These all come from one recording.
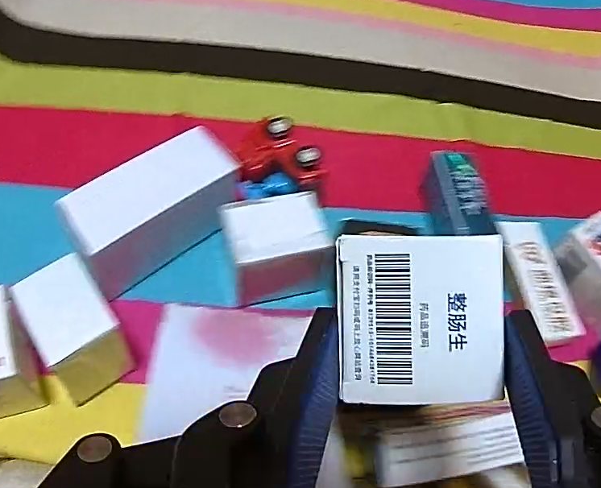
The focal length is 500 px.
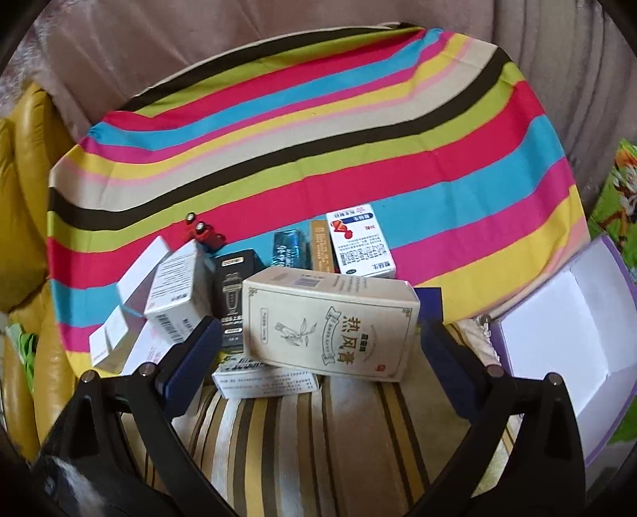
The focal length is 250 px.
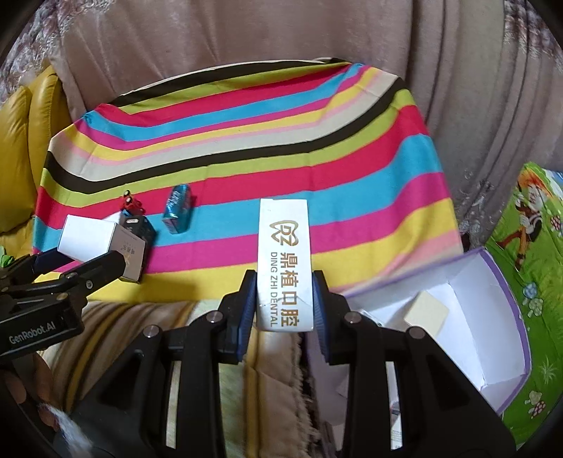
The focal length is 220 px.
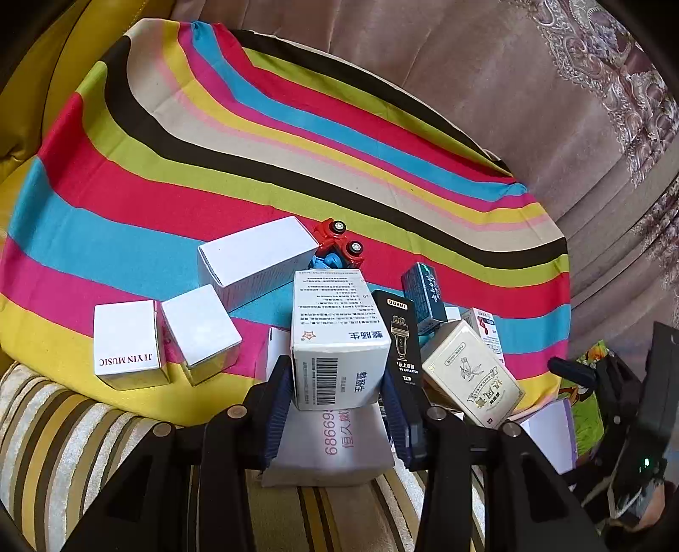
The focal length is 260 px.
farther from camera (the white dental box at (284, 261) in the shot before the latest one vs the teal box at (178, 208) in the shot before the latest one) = teal box
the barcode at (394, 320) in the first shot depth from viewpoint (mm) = 105
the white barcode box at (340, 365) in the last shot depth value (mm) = 99
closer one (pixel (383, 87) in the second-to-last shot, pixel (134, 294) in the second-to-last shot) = pixel (134, 294) in the second-to-last shot
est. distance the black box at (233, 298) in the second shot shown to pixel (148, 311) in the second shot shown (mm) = 67
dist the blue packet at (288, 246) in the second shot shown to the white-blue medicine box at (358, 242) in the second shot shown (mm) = 59
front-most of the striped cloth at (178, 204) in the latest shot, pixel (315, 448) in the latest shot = pixel (315, 448) in the latest shot
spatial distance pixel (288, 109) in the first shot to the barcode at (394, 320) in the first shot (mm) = 248
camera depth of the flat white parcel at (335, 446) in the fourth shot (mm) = 106
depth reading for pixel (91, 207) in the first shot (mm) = 209
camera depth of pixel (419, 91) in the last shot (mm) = 439
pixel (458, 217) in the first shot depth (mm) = 254
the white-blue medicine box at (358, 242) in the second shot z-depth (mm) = 191
